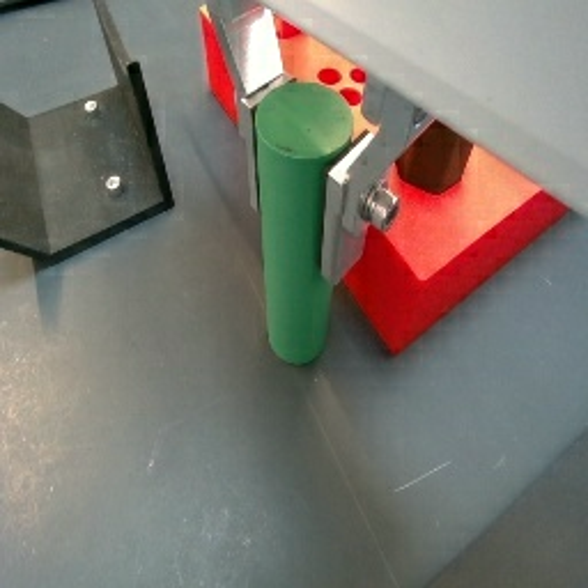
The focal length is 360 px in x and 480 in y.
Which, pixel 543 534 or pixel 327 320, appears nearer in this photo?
pixel 543 534

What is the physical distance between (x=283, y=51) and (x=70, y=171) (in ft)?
0.517

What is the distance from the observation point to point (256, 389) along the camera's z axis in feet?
0.592

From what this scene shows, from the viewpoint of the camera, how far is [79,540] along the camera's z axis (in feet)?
0.493

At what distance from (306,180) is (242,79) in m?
0.041

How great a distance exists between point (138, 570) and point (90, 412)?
0.062m

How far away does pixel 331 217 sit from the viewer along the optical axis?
12.3cm

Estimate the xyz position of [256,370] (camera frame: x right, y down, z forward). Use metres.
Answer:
(-0.016, 0.030, 0.185)

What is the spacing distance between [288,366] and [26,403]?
0.433ft

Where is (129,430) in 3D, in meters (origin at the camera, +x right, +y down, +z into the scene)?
(-0.076, 0.049, 0.171)

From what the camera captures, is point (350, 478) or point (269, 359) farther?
point (269, 359)

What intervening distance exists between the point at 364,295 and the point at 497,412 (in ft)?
0.255

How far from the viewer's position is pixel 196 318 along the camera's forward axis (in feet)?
0.655

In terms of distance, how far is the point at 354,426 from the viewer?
17.2cm

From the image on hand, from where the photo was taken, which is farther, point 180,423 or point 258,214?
point 258,214

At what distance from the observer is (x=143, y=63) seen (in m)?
0.320

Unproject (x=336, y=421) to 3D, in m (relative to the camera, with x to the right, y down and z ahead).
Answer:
(0.024, 0.046, 0.173)

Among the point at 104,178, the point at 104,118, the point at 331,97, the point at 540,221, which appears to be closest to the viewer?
the point at 331,97

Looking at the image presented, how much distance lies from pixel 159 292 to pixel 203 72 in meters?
0.179

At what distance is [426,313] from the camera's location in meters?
0.176

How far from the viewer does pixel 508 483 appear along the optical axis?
6.30 inches

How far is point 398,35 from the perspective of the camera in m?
0.068

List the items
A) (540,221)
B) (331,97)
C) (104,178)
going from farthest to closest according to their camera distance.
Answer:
1. (104,178)
2. (540,221)
3. (331,97)
